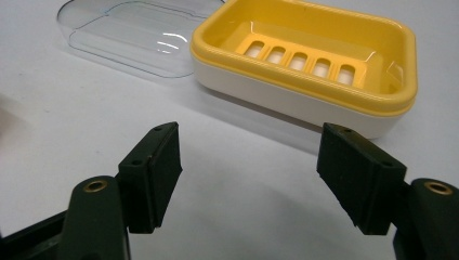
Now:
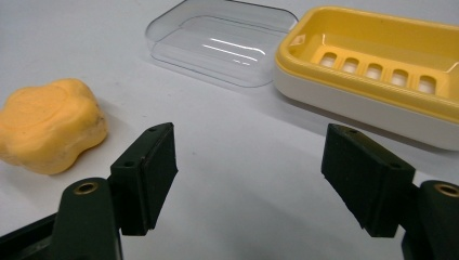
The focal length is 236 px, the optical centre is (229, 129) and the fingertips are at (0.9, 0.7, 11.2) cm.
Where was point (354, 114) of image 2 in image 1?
[276, 105]
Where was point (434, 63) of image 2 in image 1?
[354, 52]
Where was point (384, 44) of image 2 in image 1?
[309, 33]
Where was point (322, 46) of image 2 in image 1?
[250, 34]
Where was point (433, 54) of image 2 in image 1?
[353, 43]
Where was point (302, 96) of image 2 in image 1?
[224, 88]
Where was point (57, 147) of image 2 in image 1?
out of view
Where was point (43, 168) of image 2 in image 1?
out of view
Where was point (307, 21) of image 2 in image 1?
[230, 7]
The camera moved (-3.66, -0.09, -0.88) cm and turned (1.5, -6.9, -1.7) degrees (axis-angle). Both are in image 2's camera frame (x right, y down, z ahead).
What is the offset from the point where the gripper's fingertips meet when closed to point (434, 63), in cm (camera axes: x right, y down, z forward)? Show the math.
Same point in image 1: (354, 52)
Lens distortion: small
Corrected for the turn = (354, 52) rotated by (-1.5, 6.9, 1.7) degrees = (394, 58)
Disparity in x = 394 − 434 = -40 px
Pixels from centre = 394 − 229 = 165 px
Depth = (focal length × move right − pixels from centre × move ahead) ÷ disparity = (236 × (-3.66) − 165 × (-0.88)) ÷ (-40) = (-863.76 − (-145.2)) ÷ (-40) = -718.56 ÷ (-40) = 18.0 cm
Right of the camera ≈ 15.8 cm
Down from the camera ≈ -5.1 cm
Offset = (right, down, depth) − fingertips = (15.8, -5.1, 18.0) − (0.9, 0.7, 11.2) = (14.9, -5.8, 6.8) cm
Would closing now pinch that exact spot? no
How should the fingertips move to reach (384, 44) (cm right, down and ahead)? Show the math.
Same point in image 1: (309, 33)
Lens distortion: small
Corrected for the turn = (309, 33) rotated by (-1.5, 6.9, 1.7) degrees = (344, 38)
Disparity in x = 344 − 384 = -40 px
Pixels from centre = 344 − 229 = 115 px
Depth = (focal length × move right − pixels from centre × move ahead) ÷ disparity = (236 × (-3.66) − 115 × (-0.88)) ÷ (-40) = (-863.76 − (-101.2)) ÷ (-40) = -762.56 ÷ (-40) = 19.1 cm
Right of the camera ≈ 12.7 cm
Down from the camera ≈ -6.9 cm
Offset = (right, down, depth) − fingertips = (12.7, -6.9, 19.1) − (0.9, 0.7, 11.2) = (11.8, -7.6, 7.9) cm
Would closing now pinch that exact spot? no
